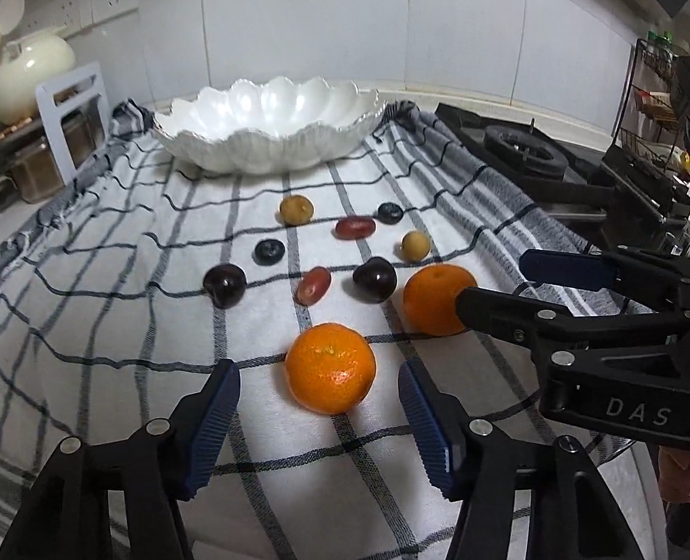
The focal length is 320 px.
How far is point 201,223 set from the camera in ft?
0.86

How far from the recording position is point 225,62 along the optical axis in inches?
16.10

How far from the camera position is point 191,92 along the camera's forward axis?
0.43 metres

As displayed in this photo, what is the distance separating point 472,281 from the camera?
0.18m

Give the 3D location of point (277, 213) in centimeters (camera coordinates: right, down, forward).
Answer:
(-5.9, -6.0, 27.7)

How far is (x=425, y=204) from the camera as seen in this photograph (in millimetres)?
302

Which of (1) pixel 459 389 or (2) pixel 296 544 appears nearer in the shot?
(2) pixel 296 544

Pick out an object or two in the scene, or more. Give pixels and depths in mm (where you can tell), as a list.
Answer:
- checked cloth (112, 293): 200 mm
- wire shelf (657, 99)
- white scalloped bowl (264, 135): 248 mm

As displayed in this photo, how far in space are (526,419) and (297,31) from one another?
1.857 feet

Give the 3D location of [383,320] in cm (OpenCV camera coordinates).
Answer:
(2.4, 2.5, 20.1)

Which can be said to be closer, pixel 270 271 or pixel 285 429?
pixel 285 429

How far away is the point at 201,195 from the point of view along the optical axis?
0.30m

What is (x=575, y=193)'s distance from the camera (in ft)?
0.93

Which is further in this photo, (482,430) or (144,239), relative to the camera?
(144,239)

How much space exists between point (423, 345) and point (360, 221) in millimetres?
112

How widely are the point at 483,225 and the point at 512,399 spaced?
0.486 ft

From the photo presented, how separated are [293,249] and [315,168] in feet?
0.47

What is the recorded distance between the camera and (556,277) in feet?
0.50
